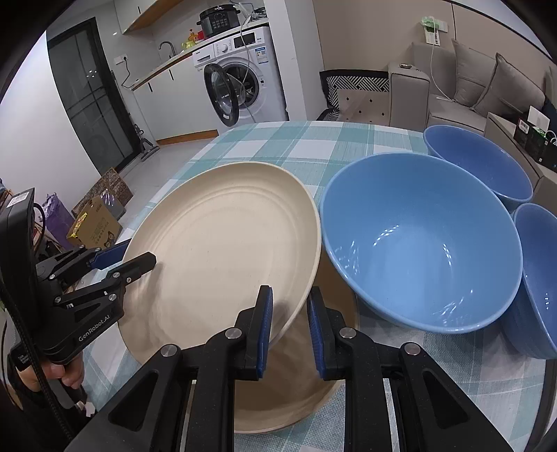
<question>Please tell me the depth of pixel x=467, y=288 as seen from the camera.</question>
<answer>Approx. 129 mm</answer>
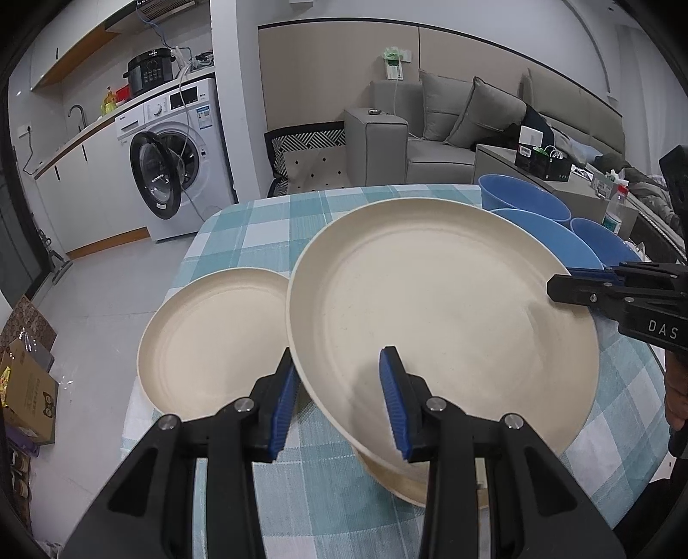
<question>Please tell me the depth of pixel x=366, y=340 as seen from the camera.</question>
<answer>Approx. 143 mm</answer>
